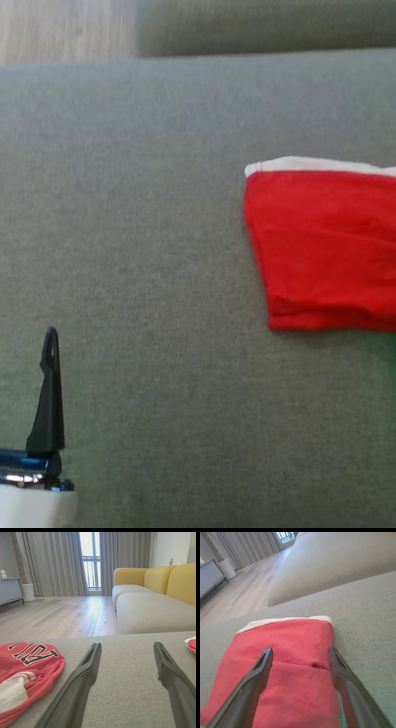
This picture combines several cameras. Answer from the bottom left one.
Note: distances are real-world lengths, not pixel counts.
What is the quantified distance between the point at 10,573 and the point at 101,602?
1.899 meters

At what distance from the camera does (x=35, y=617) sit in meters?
2.093

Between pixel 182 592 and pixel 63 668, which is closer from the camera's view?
pixel 63 668

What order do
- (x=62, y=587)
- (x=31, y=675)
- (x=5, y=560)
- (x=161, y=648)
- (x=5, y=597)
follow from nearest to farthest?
(x=161, y=648)
(x=31, y=675)
(x=5, y=597)
(x=5, y=560)
(x=62, y=587)

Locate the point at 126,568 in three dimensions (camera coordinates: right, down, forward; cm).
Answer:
(57.5, -126.0, 270.6)

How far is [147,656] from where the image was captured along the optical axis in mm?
292

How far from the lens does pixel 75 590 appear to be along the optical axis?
12.420 feet

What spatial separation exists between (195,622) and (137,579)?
232.0 cm

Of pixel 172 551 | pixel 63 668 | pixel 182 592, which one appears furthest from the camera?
pixel 172 551

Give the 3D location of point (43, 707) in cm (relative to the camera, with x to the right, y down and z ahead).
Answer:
(-8.3, 11.8, 21.5)

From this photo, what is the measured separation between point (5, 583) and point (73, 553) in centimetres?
178.7

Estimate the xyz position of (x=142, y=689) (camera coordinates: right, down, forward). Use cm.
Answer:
(7.5, 10.1, 21.2)

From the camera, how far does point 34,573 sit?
145.71 inches

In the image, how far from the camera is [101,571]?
3593 mm

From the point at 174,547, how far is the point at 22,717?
2.566m

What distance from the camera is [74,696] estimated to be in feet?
0.210

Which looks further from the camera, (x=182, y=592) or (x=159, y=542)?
(x=159, y=542)

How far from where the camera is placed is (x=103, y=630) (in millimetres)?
1459

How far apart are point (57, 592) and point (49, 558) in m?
0.820

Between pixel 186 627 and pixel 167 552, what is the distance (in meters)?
2.241

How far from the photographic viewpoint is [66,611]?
231.8 cm

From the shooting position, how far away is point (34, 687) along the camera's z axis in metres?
0.226

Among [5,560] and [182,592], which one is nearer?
[182,592]
